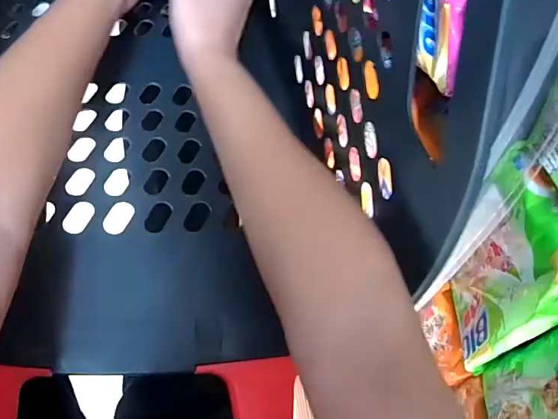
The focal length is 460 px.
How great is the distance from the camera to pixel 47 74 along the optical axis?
242 millimetres

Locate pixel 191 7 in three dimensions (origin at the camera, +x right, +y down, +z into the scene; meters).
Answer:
(-0.068, -0.167, 0.353)

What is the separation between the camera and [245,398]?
1.090 ft

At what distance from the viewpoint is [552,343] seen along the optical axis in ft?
1.068

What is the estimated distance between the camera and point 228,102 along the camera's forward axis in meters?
0.336

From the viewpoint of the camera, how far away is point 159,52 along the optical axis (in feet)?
1.440

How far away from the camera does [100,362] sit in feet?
1.007

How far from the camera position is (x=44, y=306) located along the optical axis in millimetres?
313

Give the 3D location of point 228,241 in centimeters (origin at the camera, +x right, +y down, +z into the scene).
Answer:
(-4.1, 2.6, 38.0)

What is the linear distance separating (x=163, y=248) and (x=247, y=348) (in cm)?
10.4

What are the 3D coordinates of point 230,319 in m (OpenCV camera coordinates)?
(-0.035, 0.086, 0.353)

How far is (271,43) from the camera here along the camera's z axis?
1.592ft

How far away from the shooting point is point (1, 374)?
0.270 meters
